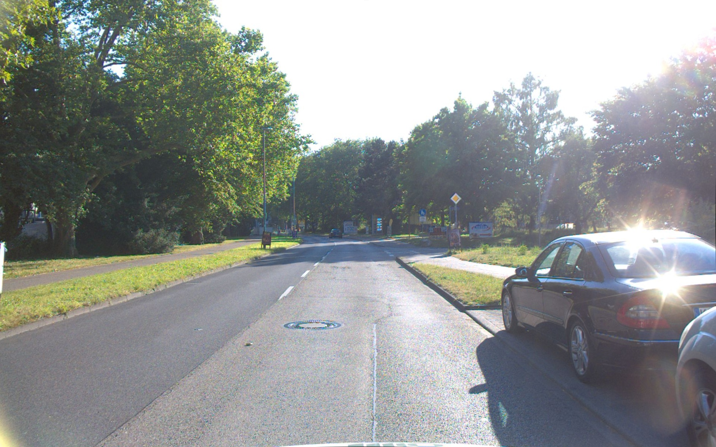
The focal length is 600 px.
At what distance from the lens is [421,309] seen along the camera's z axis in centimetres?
1174

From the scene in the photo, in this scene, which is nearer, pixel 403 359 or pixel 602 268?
pixel 602 268

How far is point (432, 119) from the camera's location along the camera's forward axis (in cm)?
5886

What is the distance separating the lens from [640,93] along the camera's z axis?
31346mm

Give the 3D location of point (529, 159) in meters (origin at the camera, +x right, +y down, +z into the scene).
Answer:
(18.44, -6.42, 66.96)

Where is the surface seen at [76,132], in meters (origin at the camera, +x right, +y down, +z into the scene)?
(-14.74, -4.31, 30.91)

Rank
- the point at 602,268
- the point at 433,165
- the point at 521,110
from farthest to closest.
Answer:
the point at 521,110
the point at 433,165
the point at 602,268

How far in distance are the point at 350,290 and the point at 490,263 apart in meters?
10.2

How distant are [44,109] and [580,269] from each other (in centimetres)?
3051

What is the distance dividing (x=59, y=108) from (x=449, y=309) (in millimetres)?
27026

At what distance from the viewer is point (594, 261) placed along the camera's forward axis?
20.3 feet

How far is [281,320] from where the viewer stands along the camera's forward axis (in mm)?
10184

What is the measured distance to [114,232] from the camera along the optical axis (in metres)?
35.4

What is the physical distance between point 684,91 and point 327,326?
85.6 feet

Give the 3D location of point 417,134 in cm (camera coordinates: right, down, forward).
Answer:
(516, -776, 5747)

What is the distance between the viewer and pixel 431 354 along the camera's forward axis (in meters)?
7.55

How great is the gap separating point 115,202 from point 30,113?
9221 mm

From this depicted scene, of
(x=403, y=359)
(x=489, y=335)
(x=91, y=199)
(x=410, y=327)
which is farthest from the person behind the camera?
(x=91, y=199)

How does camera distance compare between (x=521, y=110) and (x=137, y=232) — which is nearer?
(x=137, y=232)

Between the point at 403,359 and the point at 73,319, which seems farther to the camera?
the point at 73,319

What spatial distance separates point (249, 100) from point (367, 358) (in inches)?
1066

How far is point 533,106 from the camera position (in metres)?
73.1

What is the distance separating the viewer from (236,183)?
53225 mm
